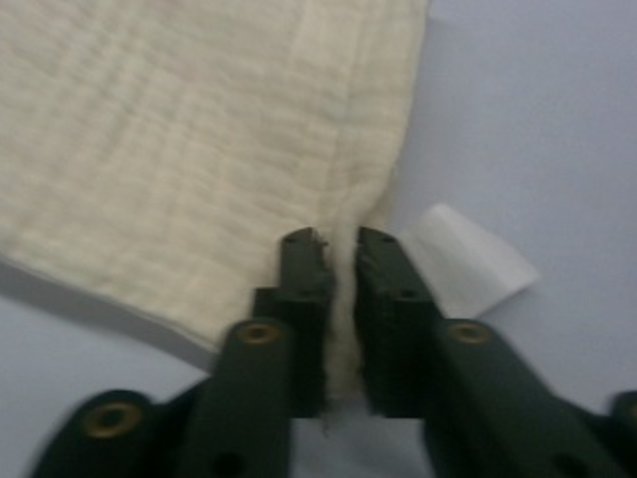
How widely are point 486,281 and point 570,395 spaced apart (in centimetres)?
3.9

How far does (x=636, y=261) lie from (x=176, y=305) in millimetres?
125

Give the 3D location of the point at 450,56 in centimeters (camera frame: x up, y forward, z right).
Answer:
(6.6, 15.9, 4.8)

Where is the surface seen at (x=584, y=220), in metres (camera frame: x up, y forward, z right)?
(0.006, 0.130, 0.078)

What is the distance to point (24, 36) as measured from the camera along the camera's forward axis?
6.23 inches

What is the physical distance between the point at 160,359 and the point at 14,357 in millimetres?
55

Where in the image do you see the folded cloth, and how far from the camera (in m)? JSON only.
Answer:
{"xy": [156, 150], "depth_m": 0.135}

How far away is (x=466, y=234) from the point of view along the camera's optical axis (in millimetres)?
109

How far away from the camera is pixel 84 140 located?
135mm

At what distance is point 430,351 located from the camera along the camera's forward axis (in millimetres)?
71

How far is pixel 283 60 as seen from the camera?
152 mm

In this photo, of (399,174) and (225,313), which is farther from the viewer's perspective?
(399,174)

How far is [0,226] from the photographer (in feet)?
0.365

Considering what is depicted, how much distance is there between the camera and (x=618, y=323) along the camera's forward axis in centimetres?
11.8

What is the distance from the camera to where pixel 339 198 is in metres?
0.115

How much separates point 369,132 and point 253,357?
84mm

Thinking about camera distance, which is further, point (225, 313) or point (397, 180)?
point (397, 180)

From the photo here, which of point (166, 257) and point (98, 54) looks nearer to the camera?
point (166, 257)
